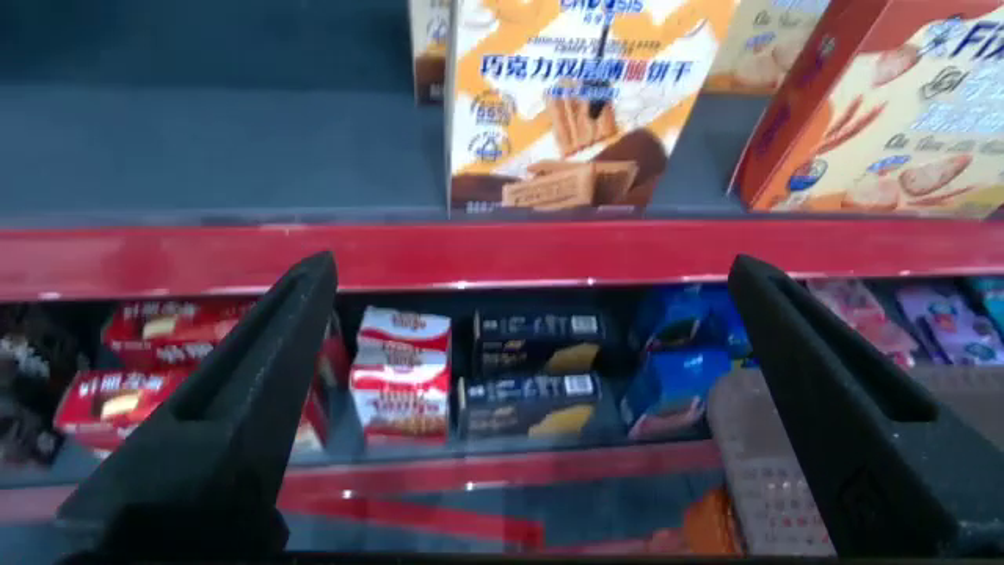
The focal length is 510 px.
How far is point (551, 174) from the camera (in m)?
0.270
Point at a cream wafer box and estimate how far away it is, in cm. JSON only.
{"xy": [576, 72], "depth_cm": 22.5}
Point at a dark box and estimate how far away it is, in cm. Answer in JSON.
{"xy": [542, 405], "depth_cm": 58.1}
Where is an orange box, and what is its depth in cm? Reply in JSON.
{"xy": [876, 140], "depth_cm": 28.2}
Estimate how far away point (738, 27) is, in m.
0.366
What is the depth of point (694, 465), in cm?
67.6
